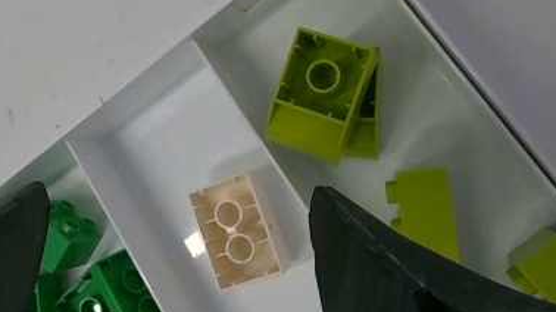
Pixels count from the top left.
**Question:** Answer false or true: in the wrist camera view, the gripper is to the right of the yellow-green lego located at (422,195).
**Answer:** False.

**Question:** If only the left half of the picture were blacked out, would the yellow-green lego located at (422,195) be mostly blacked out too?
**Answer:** No.

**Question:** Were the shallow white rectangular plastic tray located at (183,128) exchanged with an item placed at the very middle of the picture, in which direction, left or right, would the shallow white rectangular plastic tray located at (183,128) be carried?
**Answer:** Right.

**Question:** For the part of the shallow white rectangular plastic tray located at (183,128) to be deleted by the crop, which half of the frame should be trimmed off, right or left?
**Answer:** Left.

